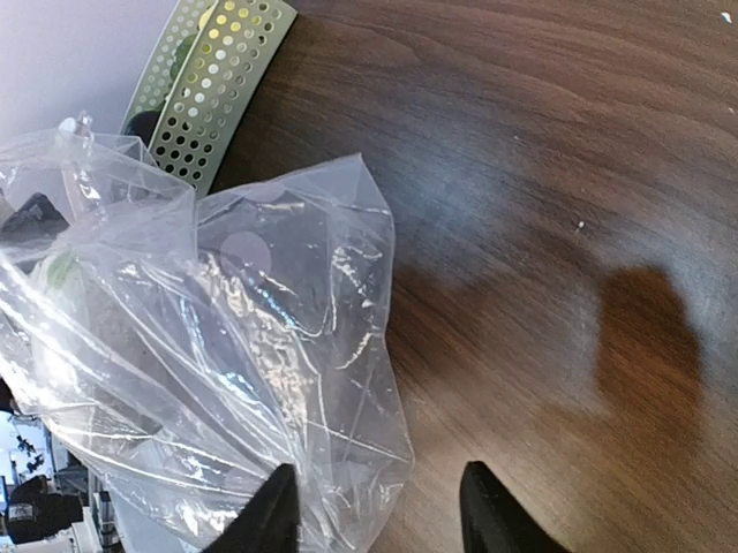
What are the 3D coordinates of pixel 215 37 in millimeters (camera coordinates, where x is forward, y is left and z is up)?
(285, 142, 211)

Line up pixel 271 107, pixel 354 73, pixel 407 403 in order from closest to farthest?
1. pixel 407 403
2. pixel 354 73
3. pixel 271 107

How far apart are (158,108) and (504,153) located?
0.470 metres

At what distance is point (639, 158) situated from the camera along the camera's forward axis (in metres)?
0.138

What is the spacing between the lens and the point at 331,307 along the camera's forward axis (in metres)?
0.152

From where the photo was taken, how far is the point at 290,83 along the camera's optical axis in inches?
12.27

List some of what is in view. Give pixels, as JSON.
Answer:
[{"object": "bag", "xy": [347, 461]}]

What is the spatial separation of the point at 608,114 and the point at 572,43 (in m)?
0.046

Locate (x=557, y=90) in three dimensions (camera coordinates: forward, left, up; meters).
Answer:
(0.164, -0.090, 0.091)

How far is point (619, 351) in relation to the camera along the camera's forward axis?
0.139 m

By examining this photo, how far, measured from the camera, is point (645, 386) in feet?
0.424

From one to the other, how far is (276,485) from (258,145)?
0.310m

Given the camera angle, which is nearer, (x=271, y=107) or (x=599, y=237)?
(x=599, y=237)

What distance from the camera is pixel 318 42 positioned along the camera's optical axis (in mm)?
294

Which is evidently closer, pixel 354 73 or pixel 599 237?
pixel 599 237

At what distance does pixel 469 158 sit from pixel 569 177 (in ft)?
0.179

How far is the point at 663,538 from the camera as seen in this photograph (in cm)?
10.9

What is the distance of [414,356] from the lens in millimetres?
203
